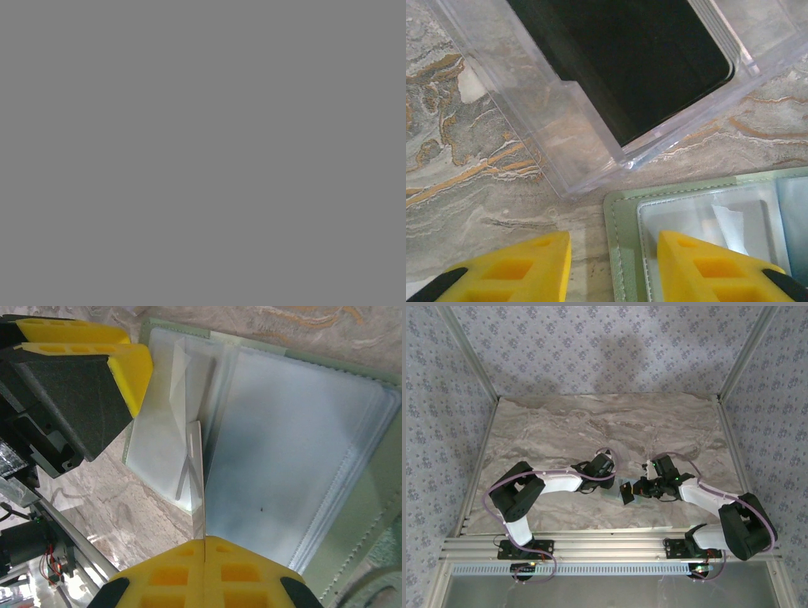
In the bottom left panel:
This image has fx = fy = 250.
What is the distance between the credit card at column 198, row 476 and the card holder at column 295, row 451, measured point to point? About 5.3 centimeters.
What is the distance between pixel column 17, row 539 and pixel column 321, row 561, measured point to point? About 44.0 centimeters.
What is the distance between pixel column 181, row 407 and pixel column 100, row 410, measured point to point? About 4.7 centimeters.
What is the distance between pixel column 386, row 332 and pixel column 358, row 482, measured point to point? About 5.1 centimeters.
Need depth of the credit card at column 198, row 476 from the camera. About 13.5 centimeters.
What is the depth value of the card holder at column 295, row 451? About 10.6 centimeters.
